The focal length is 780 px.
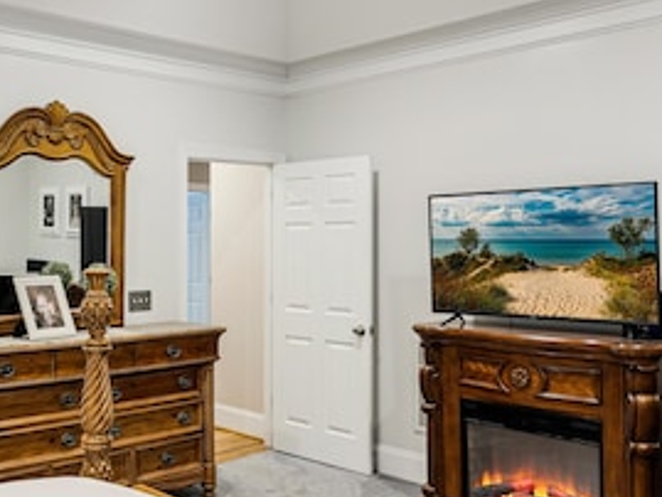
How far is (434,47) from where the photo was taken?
16.1 feet

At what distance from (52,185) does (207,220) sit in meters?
2.27

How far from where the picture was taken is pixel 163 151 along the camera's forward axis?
489 cm

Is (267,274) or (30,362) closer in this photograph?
(30,362)

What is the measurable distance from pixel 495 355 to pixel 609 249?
28.8 inches

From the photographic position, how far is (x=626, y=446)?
363cm

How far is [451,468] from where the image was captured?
165 inches

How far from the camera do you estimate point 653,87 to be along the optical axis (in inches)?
162

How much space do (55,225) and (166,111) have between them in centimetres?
112

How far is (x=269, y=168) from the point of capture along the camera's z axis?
567 cm

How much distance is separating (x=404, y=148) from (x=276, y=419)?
208 centimetres

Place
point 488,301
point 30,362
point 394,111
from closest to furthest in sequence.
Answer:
point 30,362 < point 488,301 < point 394,111

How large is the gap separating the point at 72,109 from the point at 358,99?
6.24ft

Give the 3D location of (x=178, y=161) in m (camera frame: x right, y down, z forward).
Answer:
(-1.00, -0.56, 4.97)

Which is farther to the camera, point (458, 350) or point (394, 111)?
point (394, 111)

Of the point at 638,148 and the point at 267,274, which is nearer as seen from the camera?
the point at 638,148

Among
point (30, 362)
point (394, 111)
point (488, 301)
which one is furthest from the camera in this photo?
point (394, 111)

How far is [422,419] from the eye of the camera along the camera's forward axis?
191 inches

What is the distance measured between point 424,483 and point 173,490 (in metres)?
1.53

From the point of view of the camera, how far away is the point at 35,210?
164 inches

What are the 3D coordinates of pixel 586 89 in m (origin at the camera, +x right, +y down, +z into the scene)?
(1.31, -0.82, 4.34)

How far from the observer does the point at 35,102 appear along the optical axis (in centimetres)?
426

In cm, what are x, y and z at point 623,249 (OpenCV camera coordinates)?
(134, 1, 386)
